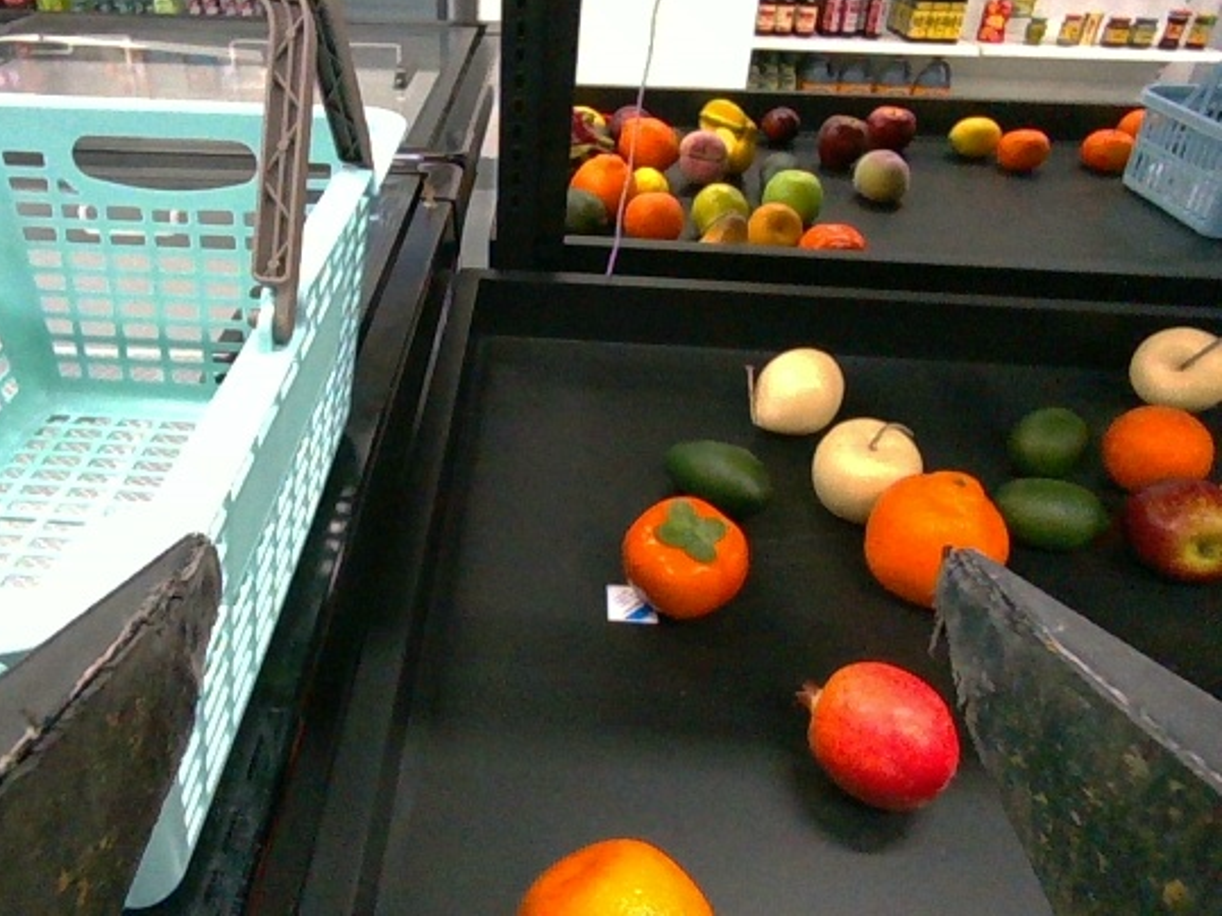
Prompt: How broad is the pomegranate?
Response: 7.9 centimetres

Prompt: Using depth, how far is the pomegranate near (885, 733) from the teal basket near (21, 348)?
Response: 55.3 centimetres

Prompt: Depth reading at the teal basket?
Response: 55.1 centimetres

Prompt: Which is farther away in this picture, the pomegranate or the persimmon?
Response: The persimmon

